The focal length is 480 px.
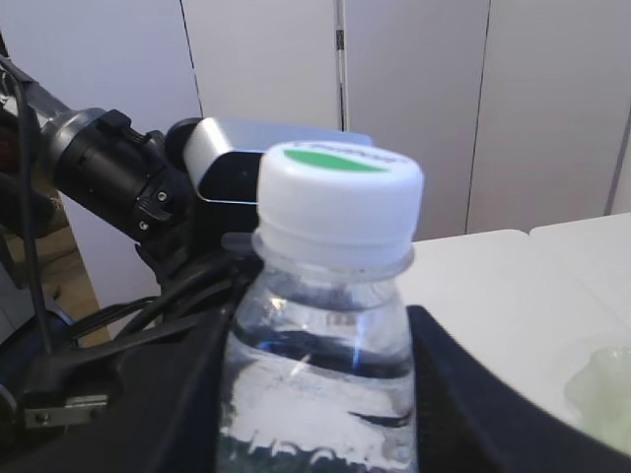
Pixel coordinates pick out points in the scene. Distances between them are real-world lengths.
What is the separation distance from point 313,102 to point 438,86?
1.429 ft

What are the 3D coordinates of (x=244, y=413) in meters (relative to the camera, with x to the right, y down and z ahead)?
(-0.015, 0.039, 0.097)

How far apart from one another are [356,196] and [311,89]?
1449 millimetres

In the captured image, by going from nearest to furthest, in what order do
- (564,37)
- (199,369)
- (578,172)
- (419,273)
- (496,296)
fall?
(199,369)
(496,296)
(419,273)
(564,37)
(578,172)

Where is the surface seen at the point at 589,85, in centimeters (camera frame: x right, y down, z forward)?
(88.4, -43.4, 159.0)

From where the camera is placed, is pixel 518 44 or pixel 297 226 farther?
pixel 518 44

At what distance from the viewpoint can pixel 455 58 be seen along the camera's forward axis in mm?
1588

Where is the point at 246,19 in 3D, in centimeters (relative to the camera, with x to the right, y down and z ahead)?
(-19.7, -55.6, 135.7)

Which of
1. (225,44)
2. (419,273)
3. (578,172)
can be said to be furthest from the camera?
(578,172)

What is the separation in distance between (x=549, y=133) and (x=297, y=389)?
6.000ft

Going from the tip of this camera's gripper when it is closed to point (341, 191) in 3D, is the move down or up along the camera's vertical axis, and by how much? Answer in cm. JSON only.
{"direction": "up", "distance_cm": 3.1}

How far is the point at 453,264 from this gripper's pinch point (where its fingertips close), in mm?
718

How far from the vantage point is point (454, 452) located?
2.96 inches

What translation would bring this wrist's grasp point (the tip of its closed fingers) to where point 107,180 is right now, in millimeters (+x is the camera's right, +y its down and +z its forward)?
(-135, -50, 196)

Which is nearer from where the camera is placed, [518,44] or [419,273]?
[419,273]

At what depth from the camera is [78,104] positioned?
52.62 inches

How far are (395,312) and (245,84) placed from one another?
1418 millimetres

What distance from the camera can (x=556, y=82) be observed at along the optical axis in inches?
63.43

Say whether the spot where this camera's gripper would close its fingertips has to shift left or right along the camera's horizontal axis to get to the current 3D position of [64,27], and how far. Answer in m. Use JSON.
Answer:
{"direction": "left", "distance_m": 0.644}

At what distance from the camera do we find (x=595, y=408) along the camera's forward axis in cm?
53.2

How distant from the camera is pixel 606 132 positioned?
1657 mm

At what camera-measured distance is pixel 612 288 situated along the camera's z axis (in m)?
0.720

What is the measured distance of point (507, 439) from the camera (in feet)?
0.216

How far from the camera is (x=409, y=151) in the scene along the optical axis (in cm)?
169.3

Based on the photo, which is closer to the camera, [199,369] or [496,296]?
[199,369]

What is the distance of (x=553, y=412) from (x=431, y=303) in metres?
0.220

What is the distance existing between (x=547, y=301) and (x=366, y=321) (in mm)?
692
